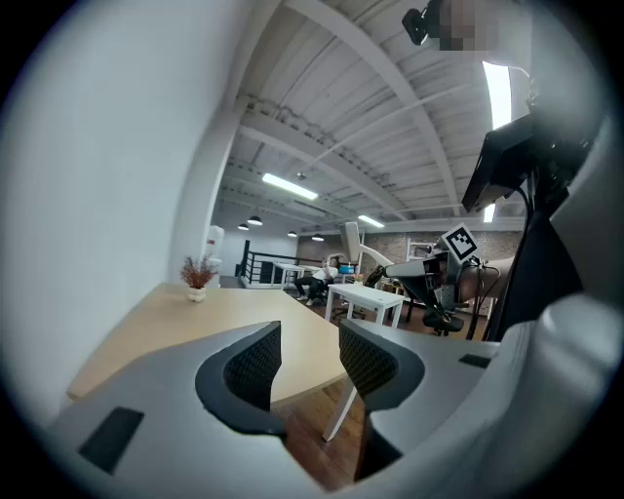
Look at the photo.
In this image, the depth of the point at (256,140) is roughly 218cm.
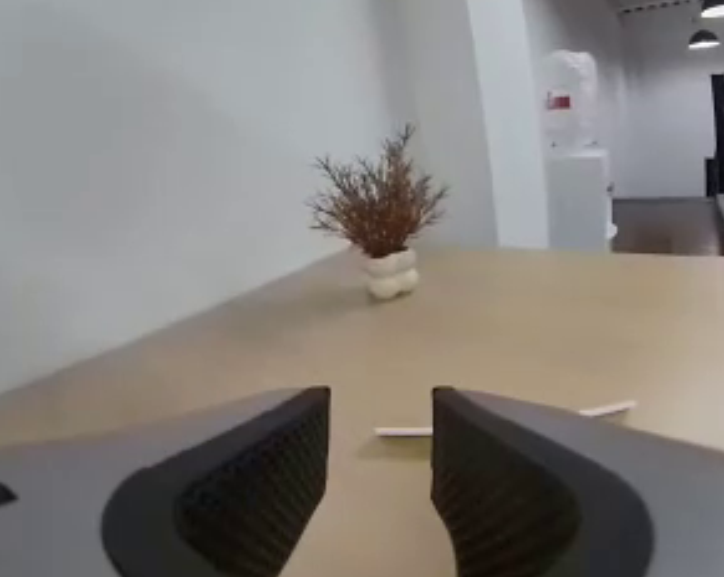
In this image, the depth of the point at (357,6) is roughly 89cm.
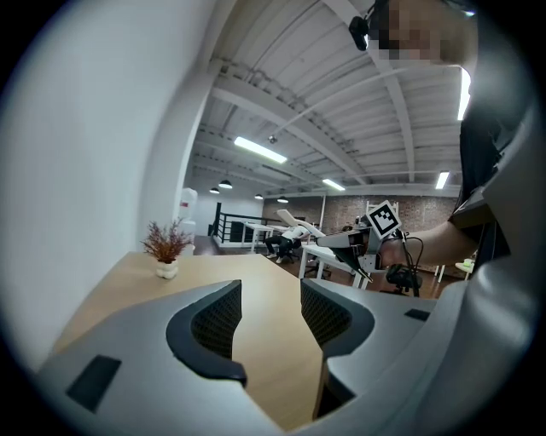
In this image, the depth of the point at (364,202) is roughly 425cm.
